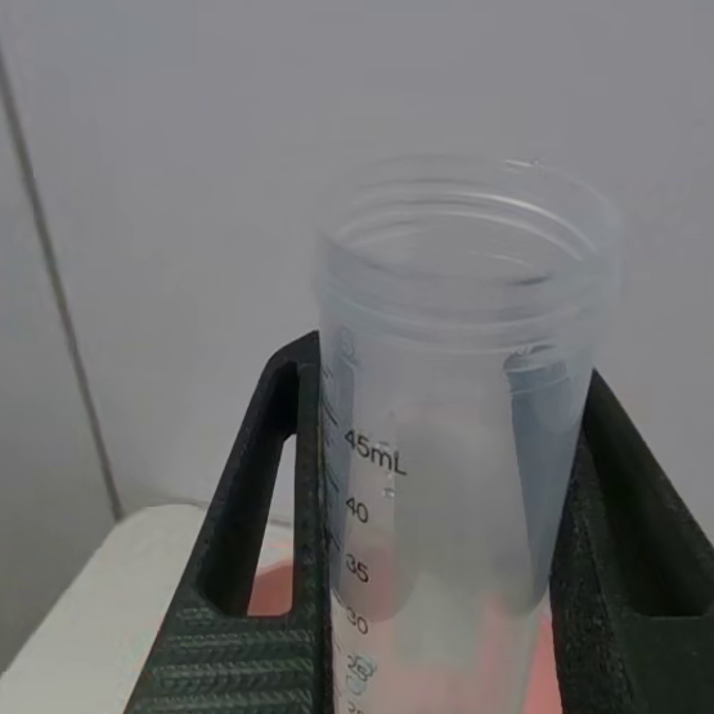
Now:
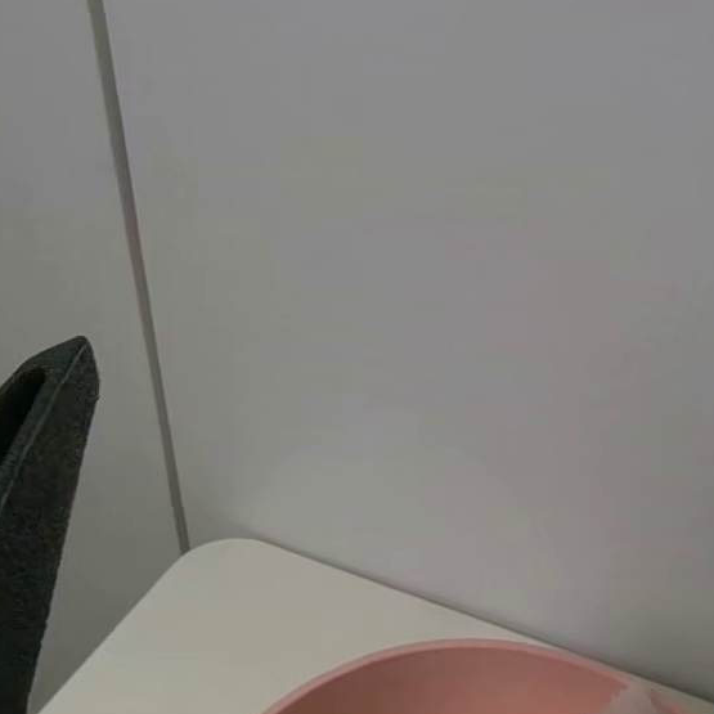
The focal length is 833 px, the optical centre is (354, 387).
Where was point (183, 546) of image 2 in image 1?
[115, 515]
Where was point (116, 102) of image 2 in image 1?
[19, 141]
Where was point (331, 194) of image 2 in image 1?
[201, 202]
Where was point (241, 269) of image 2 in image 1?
[137, 267]
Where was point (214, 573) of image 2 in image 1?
[144, 522]
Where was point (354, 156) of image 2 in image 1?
[215, 171]
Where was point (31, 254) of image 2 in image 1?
out of view
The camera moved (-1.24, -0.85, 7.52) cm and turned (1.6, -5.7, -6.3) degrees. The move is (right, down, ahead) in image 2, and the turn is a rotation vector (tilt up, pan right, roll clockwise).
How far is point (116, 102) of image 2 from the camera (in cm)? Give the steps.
Same point in image 1: (19, 141)
Lens distortion: small
With the camera's turn undone = (19, 141) rotated by (-1.6, 5.7, 6.3) degrees = (140, 144)
Parallax in y = 144 - 102 = 42 px
Pixels from centre = 144 - 387 = -243 px
Depth = (focal length * move down - pixels from centre * move ahead) / parallax = (833 * (-0.85) - (-243) * 7.52) / 42 = (-708.05 - (-1827.36)) / 42 = 1119.31 / 42 = 26.7 cm
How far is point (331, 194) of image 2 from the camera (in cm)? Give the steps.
Same point in image 1: (201, 202)
Lens distortion: small
With the camera's turn undone = (201, 202) rotated by (-1.6, 5.7, 6.3) degrees = (305, 217)
Parallax in x = 305 - 331 = -26 px
Pixels from centre = 305 - 354 = -49 px
Depth = (focal length * move right - pixels from centre * move ahead) / parallax = (833 * (-1.24) - (-49) * 7.52) / (-26) = (-1032.92 - (-368.48)) / (-26) = -664.44 / (-26) = 25.6 cm
